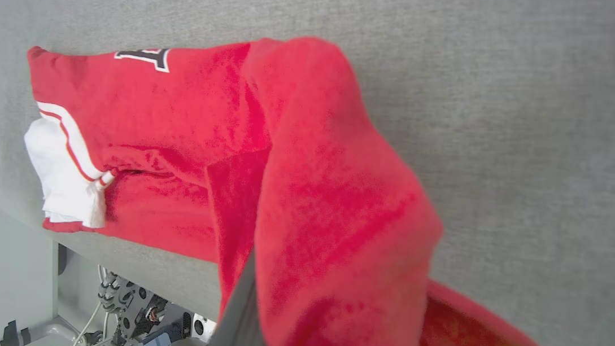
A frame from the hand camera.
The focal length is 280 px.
<question>please estimate depth for the spot at (573,255)</question>
<answer>117 millimetres</answer>
<question>Which object has the greater depth, the spot at (83,56) or the spot at (9,161)?</question>
<answer>The spot at (9,161)</answer>
<question>Next, the distance between the spot at (456,268) and the spot at (573,255).</question>
<answer>47 millimetres</answer>
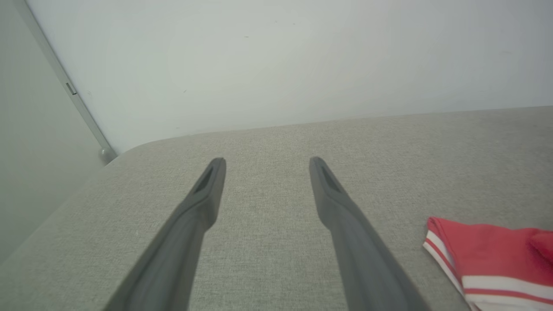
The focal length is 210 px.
<question>please estimate depth for the spot at (295,152)</question>
<answer>335 millimetres</answer>
<question>Which object has the greater depth, the spot at (306,153) or the pale wall near (277,65)?</question>
<answer>The pale wall near (277,65)</answer>
<question>Next, the distance between the pale wall near (277,65) and the spot at (236,292).</question>
<answer>520 millimetres</answer>
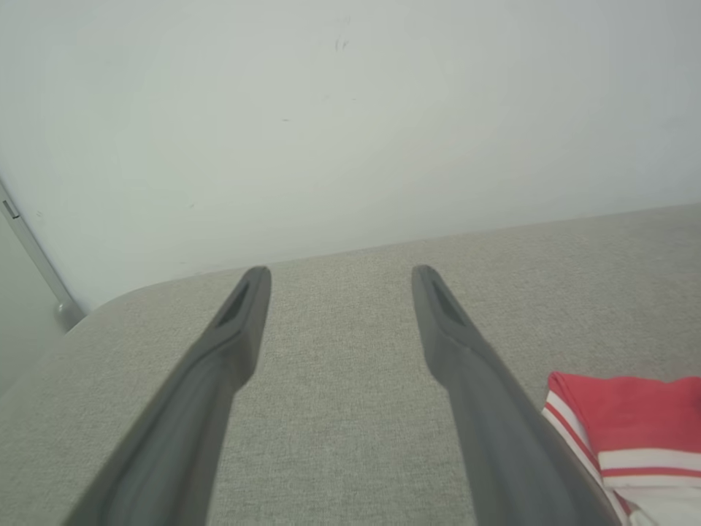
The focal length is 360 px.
<question>please estimate depth for the spot at (18,305)</question>
<answer>688 millimetres</answer>
<question>Which object has the greater depth, the spot at (525,413) or the spot at (664,248)?</question>
<answer>The spot at (664,248)</answer>
<question>Next, the distance between the spot at (3,500) and the spot at (155,123).</question>
<answer>552 millimetres</answer>
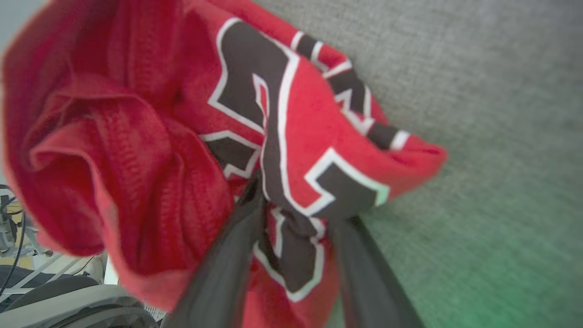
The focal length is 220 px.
<question>please estimate depth for the spot at (184,313)</question>
<answer>53 millimetres</answer>
